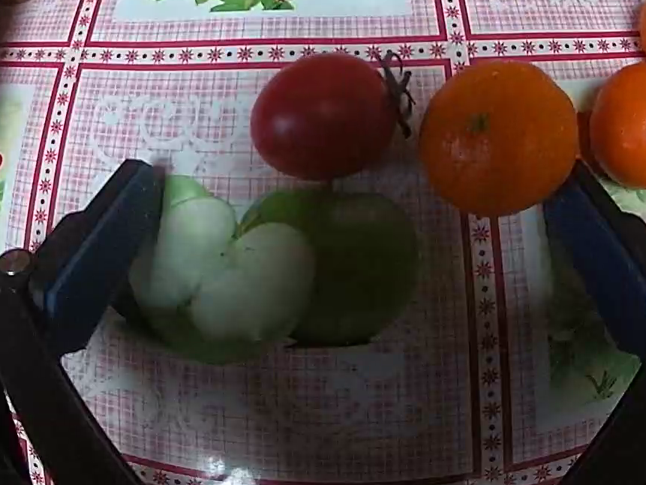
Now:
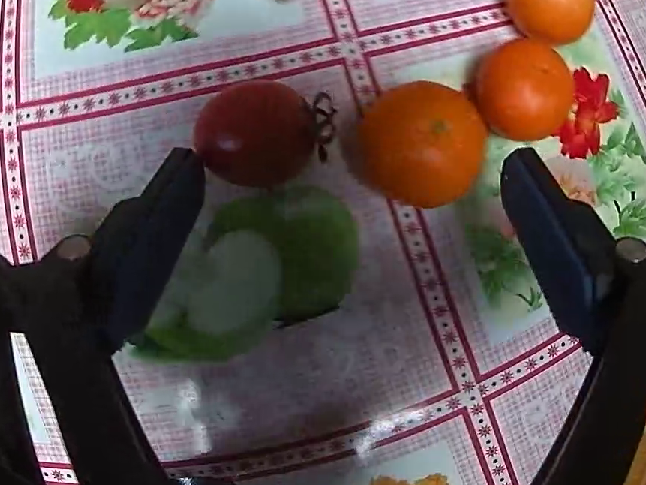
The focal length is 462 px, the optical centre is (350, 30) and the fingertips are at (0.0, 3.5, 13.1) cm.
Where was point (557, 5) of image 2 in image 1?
out of view
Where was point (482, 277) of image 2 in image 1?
[551, 346]
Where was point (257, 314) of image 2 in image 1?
[271, 324]
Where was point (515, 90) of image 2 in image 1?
[634, 119]
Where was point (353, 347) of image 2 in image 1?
[371, 394]
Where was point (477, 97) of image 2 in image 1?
[590, 127]
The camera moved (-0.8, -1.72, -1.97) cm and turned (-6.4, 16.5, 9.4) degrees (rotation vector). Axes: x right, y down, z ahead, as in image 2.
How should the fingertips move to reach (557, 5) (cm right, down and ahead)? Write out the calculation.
Same point in image 1: out of view, so can't triangulate
Estimated depth ≈ 14.9 cm
Right of the camera ≈ 7.2 cm
Down from the camera ≈ -0.8 cm
Offset = (right, down, depth) - fingertips = (7.2, -0.8, 14.9) - (0.0, 3.5, 13.1) = (7.2, -4.3, 1.8) cm
Is that point where the fingertips would close? no
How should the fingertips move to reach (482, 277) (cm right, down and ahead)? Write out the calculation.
Same point in image 1: (551, 346)
Lens distortion: too large to triangulate
Estimated depth ≈ 12.6 cm
Right of the camera ≈ 4.1 cm
Down from the camera ≈ 7.8 cm
Offset = (right, down, depth) - fingertips = (4.1, 7.8, 12.6) - (0.0, 3.5, 13.1) = (4.1, 4.3, -0.5) cm
Is that point where the fingertips would close? no
